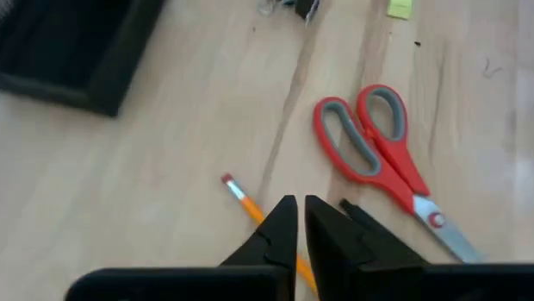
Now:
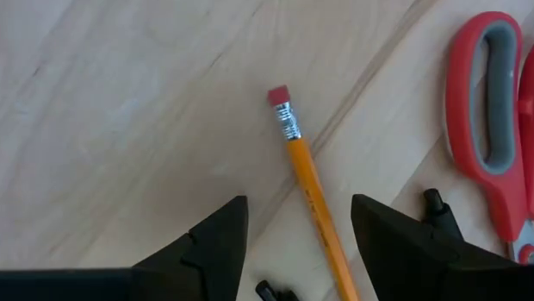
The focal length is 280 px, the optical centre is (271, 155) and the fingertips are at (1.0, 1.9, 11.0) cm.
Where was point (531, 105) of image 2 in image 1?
[370, 131]
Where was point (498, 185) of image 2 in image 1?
[379, 181]
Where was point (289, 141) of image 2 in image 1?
[240, 201]
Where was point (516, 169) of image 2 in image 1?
[386, 168]
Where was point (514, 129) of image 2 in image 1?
[369, 147]
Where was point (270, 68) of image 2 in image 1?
[217, 165]
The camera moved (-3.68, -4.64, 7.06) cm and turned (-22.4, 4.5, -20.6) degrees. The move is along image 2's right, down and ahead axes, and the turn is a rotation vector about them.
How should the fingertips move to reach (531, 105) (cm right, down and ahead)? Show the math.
In image 1: (370, 131)
Lens distortion: small
Corrected for the turn = (370, 131) rotated by (22.4, -4.5, 20.6) degrees = (376, 53)
Disparity in x = 376 - 531 = -155 px
Pixels from centre = 376 - 271 = 105 px
Depth = (focal length × move right - pixels from centre × move ahead) / disparity = (280 × (-3.68) - 105 × 7.06) / (-155) = (-1030.4 - 741.3) / (-155) = -1771.7 / (-155) = 11.4 cm
Right of the camera = (x - centre x) × depth / focal length = (531 - 271) × 11.4 / 280 = 10.6 cm
Down from the camera = (y - centre y) × depth / focal length = (105 - 155) × 11.4 / 280 = -2.0 cm
Offset = (right, down, depth) - fingertips = (10.6, -2.0, 11.4) - (1.0, 1.9, 11.0) = (9.6, -3.9, 0.4) cm
If I closed now, would that point be between the fingertips? no
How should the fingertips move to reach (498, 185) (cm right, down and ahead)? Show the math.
In image 1: (379, 181)
Lens distortion: small
Corrected for the turn = (379, 181) rotated by (22.4, -4.5, 20.6) degrees = (360, 105)
Disparity in x = 360 - 498 = -138 px
Pixels from centre = 360 - 271 = 89 px
Depth = (focal length × move right - pixels from centre × move ahead) / disparity = (280 × (-3.68) - 89 × 7.06) / (-138) = (-1030.4 - 628.34) / (-138) = -1658.74 / (-138) = 12.0 cm
Right of the camera ≈ 9.9 cm
Down from the camera ≈ 1.3 cm
Offset = (right, down, depth) - fingertips = (9.9, 1.3, 12.0) - (1.0, 1.9, 11.0) = (8.9, -0.6, 1.0) cm
If I closed now, would that point be between the fingertips? no
